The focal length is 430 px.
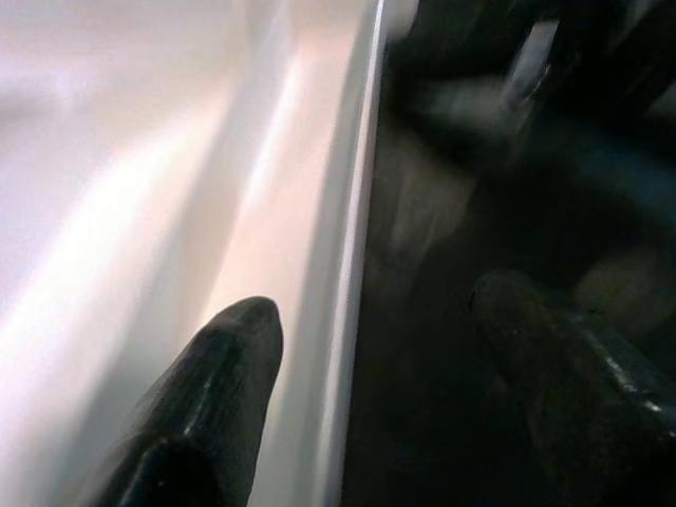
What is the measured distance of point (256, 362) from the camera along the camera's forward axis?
0.080m

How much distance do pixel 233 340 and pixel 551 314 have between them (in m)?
0.057

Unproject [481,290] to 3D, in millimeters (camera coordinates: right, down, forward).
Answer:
(32, 9, 100)

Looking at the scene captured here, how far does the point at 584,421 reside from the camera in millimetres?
65

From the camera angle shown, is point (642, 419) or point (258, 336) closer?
point (642, 419)

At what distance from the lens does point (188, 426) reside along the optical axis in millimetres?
59

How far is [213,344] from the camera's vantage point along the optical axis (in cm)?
7.4

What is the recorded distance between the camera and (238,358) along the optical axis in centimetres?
7.4

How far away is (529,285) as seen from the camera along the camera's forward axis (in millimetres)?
85

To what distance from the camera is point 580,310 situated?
0.248 ft

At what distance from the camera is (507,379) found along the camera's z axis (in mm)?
87

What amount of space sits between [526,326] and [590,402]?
0.019 metres

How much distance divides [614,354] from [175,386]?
66 mm

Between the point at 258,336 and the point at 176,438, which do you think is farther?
the point at 258,336

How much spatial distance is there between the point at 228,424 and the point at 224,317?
30mm

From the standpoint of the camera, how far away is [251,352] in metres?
0.079

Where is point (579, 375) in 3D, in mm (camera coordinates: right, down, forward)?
(37, 19, 66)

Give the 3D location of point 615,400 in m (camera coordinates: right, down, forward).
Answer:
(0.039, 0.021, 0.060)

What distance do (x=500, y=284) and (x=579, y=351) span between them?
27 millimetres
